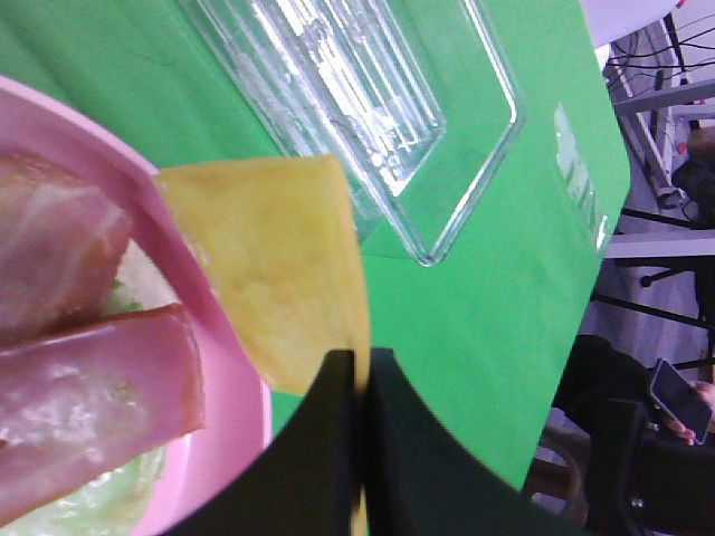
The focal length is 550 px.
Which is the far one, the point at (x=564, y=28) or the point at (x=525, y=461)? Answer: The point at (x=564, y=28).
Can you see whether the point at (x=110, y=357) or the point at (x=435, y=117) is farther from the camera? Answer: The point at (x=435, y=117).
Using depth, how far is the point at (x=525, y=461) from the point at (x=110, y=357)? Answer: 32.6 centimeters.
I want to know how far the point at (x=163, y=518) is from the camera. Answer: 19.0 centimeters.
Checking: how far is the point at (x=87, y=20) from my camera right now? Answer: 19.2 centimeters.
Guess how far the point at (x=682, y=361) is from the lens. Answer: 304.1 centimeters.
